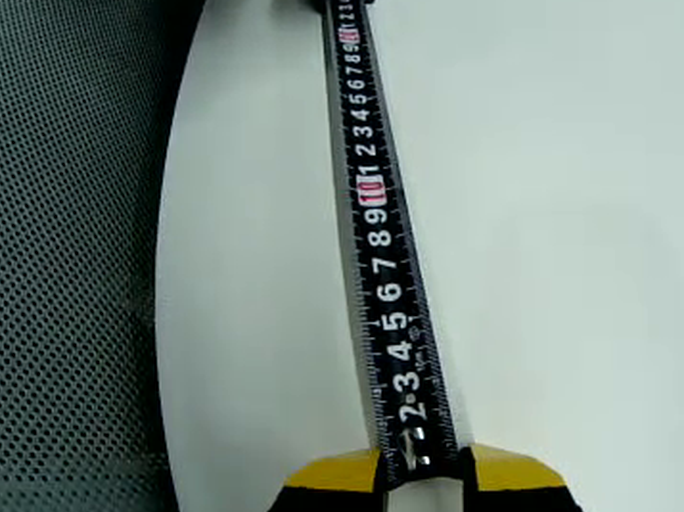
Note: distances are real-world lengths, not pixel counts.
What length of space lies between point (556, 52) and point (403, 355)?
174 millimetres

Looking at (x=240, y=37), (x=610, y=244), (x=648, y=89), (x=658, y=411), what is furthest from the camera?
(x=240, y=37)

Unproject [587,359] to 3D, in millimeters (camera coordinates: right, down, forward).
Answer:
(85, 37, 121)

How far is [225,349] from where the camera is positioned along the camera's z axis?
0.500 ft

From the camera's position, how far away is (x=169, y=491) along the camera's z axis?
14.4 centimetres

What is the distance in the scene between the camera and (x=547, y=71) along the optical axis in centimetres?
17.0

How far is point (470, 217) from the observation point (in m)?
0.150

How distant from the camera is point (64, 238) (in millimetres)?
157

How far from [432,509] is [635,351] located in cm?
9.3

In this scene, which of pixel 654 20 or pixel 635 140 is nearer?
pixel 635 140

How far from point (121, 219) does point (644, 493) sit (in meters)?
0.262

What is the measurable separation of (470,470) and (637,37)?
0.812 ft

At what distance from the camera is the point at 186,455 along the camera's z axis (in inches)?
5.53

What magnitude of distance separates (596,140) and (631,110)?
3.3 cm

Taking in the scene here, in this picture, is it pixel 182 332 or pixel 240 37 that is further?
pixel 240 37

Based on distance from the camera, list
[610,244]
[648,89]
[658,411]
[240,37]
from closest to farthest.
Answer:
[658,411], [610,244], [648,89], [240,37]

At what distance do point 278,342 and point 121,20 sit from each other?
0.782 feet

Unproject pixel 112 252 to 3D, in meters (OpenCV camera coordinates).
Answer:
(-0.116, -0.002, 0.180)

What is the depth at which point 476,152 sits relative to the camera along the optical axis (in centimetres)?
16.0

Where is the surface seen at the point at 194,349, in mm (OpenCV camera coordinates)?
(-61, 37, 155)

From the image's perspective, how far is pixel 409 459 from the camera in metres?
0.112

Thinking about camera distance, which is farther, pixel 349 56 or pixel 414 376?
pixel 349 56

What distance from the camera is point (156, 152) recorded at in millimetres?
220
